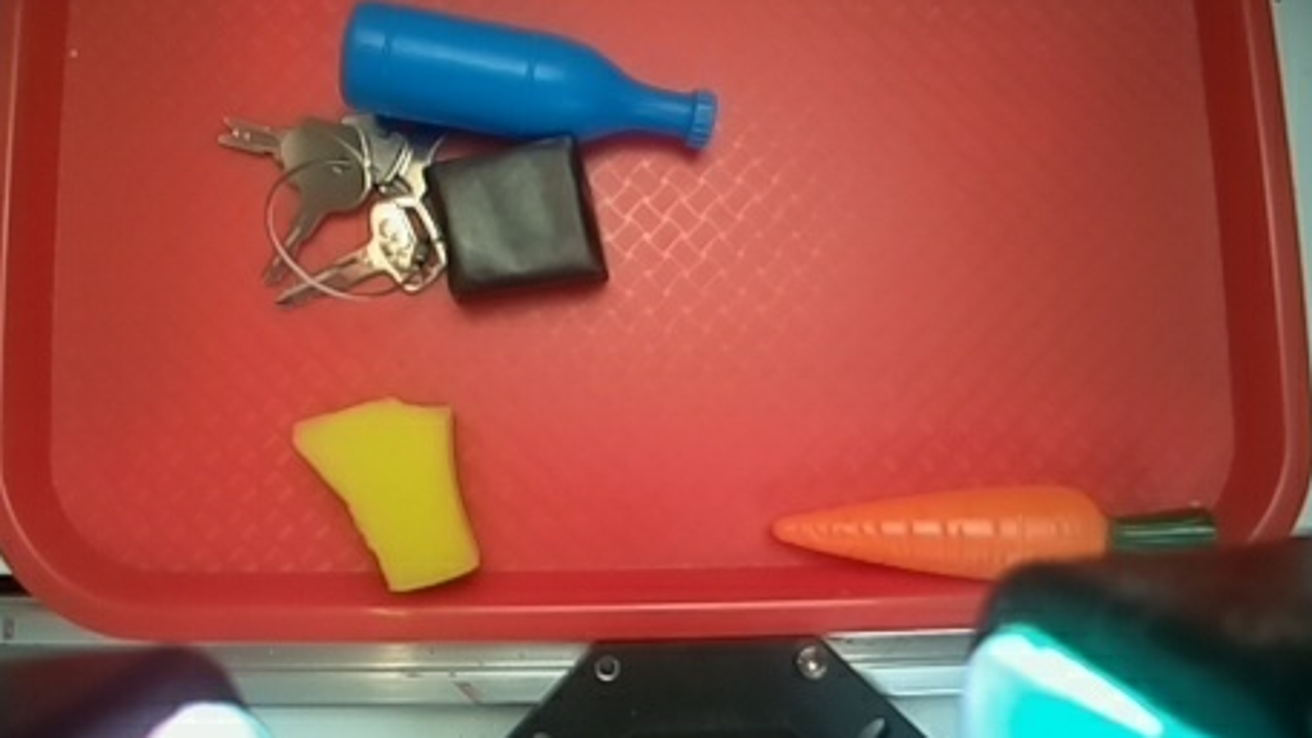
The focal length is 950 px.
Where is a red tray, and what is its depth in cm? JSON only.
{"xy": [966, 245], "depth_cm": 30.6}
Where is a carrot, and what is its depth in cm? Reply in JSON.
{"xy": [954, 526], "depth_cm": 27.9}
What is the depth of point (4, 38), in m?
0.296
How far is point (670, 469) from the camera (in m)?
0.298
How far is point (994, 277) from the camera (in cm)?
30.5
